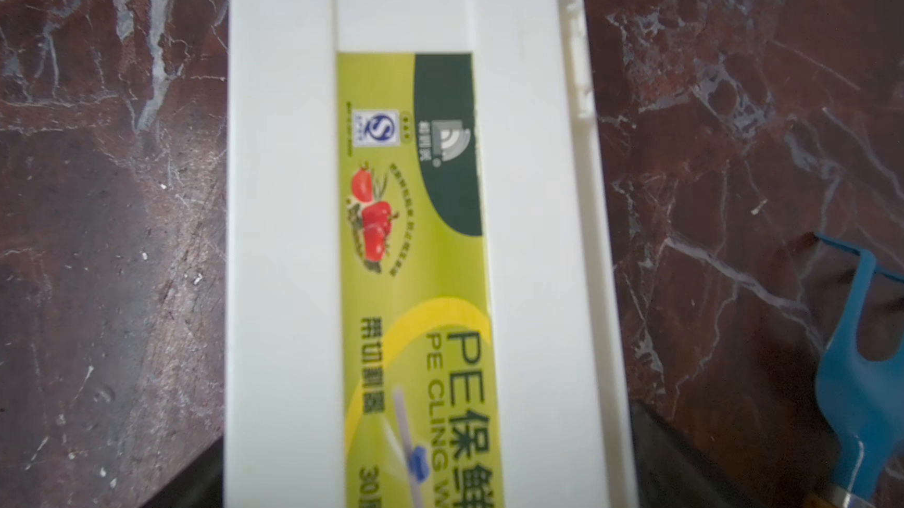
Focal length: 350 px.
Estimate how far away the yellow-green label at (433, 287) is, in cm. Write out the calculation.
Physical size ≈ 3.1 cm
Endpoints: (341, 289), (487, 286)
Size in pixels = √((487 - 341)² + (289 - 286)²) = 146 px
Distance from the camera = focal length · physical size / size in pixels = 350 · 3.1 / 146 = 7.4 cm
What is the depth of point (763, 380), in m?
0.18
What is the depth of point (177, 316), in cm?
15.7
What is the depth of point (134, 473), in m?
0.15
